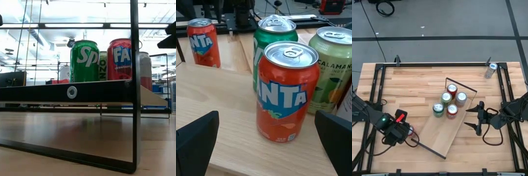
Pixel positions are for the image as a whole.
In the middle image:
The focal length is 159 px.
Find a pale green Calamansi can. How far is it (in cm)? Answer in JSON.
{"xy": [337, 66], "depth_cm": 18.2}
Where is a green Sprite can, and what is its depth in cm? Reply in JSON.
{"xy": [271, 36], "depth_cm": 20.9}
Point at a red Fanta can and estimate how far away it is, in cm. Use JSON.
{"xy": [287, 93], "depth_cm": 15.7}
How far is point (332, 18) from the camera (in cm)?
333.7
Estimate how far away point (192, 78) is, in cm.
33.3
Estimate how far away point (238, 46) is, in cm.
54.4
